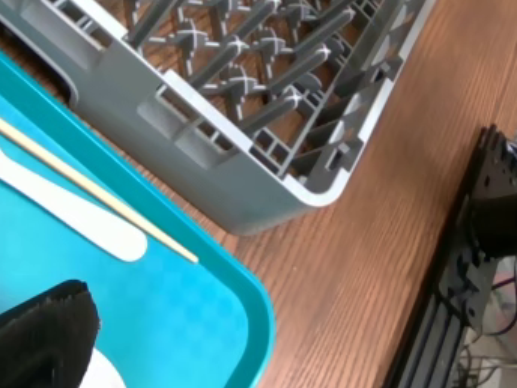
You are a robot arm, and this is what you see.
In the wrist camera image, does the gripper need to move up or down to point straight at the teal tray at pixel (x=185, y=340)? Use a full sentence. Aiming the end effector at the teal tray requires, in the camera image, a move down.
tcp to the teal tray along the approach axis, how far
Roughly is fine. Use a full sentence. The axial distance from the jaws to the teal tray is 7 inches.
The teal tray is on the left or the right of the end effector? Use a full sentence. In the photo, the teal tray is found to the left of the gripper.
